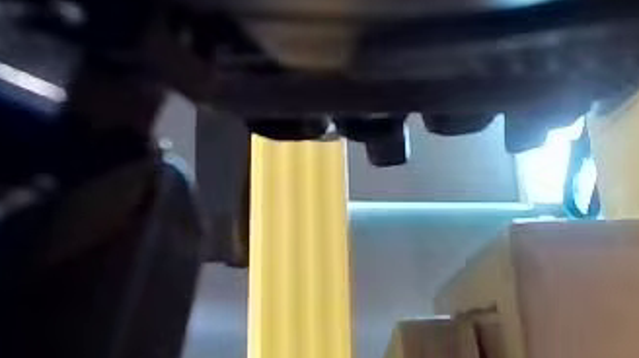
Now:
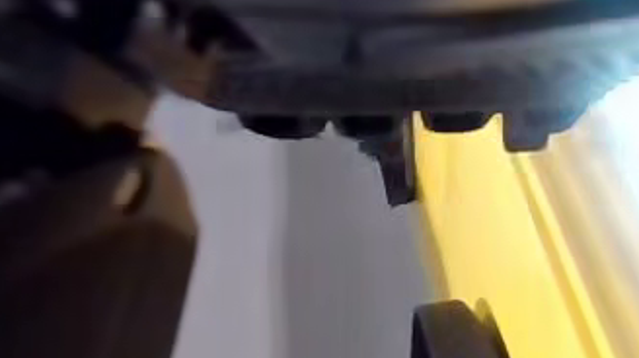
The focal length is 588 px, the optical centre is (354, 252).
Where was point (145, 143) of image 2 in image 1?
on the gripper
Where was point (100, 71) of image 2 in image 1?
on the gripper
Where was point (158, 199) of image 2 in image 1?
on the gripper
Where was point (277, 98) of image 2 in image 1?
on the gripper
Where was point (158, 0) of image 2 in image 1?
on the gripper
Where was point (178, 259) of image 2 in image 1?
on the gripper
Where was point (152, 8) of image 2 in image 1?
on the gripper
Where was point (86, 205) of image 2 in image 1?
on the gripper
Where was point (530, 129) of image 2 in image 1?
on the gripper
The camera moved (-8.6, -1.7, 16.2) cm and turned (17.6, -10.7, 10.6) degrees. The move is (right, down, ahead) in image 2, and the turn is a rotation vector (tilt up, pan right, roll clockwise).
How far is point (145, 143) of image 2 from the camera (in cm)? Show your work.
Match in image 1: it moves with the camera, so can't triangulate
Depth by eye ≈ 6.2 cm
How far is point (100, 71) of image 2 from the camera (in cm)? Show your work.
Match in image 1: it moves with the camera, so can't triangulate
Depth by eye ≈ 5.6 cm
